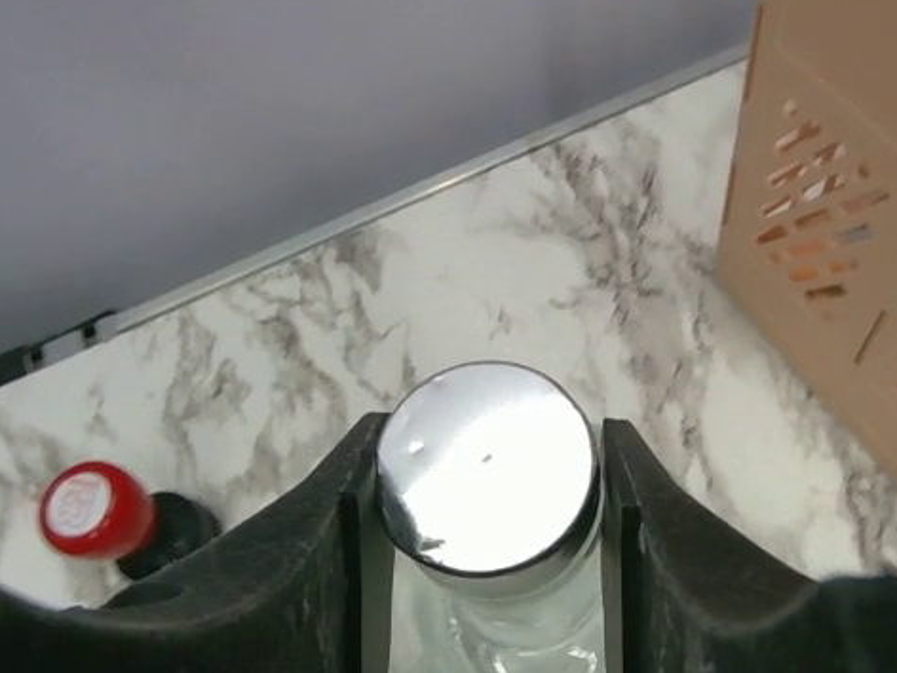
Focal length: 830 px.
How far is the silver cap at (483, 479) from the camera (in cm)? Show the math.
Actual size ≈ 3.1 cm
Edges: (379, 479), (595, 479)
Size in pixels = 595 − 379 = 216 px
Distance = focal length × actual size / size in pixels = 830 × 3.1 / 216 = 11.9 cm
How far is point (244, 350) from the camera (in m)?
0.404
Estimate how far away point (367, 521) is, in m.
0.109
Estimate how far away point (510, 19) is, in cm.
41.7
